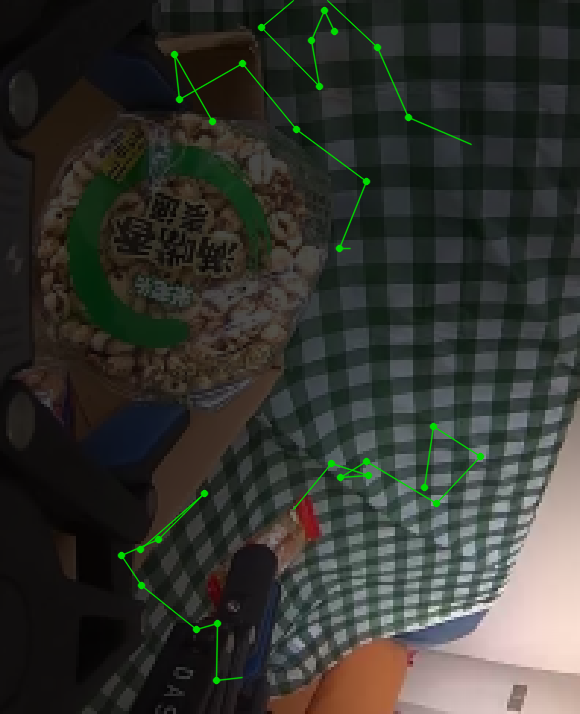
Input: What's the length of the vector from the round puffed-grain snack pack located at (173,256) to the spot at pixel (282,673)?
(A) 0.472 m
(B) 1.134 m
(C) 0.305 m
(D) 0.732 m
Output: B
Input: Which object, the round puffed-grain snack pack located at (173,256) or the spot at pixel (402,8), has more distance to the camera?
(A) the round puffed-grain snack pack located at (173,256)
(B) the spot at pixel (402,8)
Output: B
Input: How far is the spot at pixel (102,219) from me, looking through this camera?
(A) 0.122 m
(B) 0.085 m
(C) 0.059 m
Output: A
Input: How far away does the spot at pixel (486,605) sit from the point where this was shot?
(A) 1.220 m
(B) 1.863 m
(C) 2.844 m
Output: A
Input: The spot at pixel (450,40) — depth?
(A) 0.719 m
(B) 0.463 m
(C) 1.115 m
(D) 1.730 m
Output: B
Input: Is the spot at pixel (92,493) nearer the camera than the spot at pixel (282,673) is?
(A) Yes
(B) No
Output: A
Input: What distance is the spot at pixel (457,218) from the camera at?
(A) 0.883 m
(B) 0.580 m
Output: B
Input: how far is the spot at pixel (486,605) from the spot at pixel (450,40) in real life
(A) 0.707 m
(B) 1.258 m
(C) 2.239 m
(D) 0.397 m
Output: B
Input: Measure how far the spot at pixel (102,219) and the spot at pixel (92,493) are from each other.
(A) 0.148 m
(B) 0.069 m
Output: B
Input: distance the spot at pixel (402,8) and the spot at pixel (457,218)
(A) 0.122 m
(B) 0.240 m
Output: B
